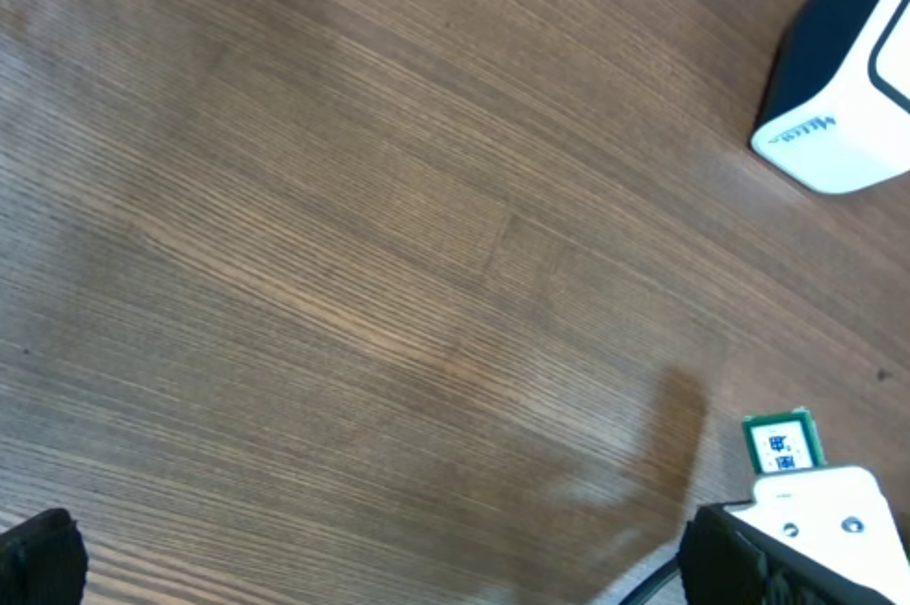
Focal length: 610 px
Lining the jaws up with the white scanner requires a translation of 10.5 inches right and 2.4 inches up.
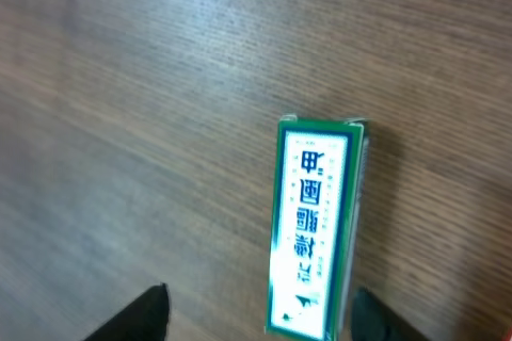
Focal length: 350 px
Lining the jaws up with the box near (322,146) requires a translation of 0.9 inches right and 1.1 inches up.
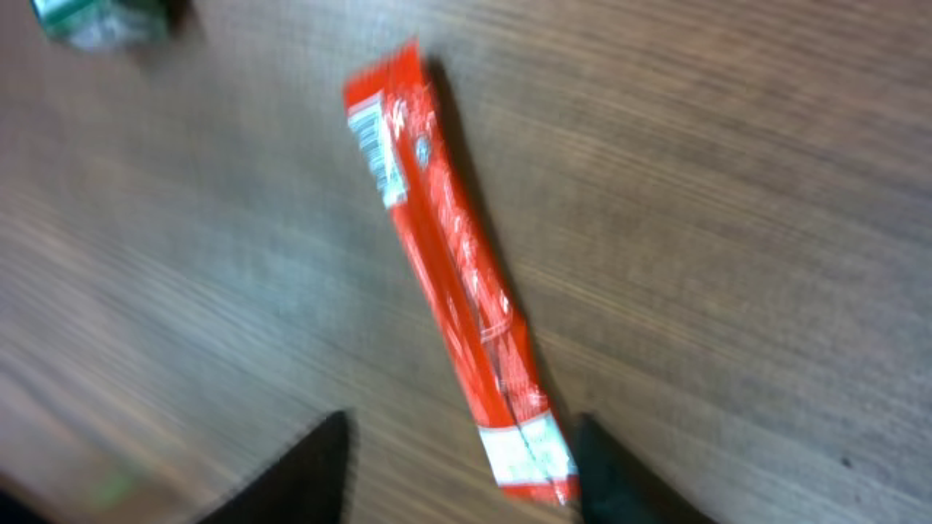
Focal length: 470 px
Lining the jaws up with the white printed label near (529,453) requires a translation of 0.9 inches right and 2.2 inches down.
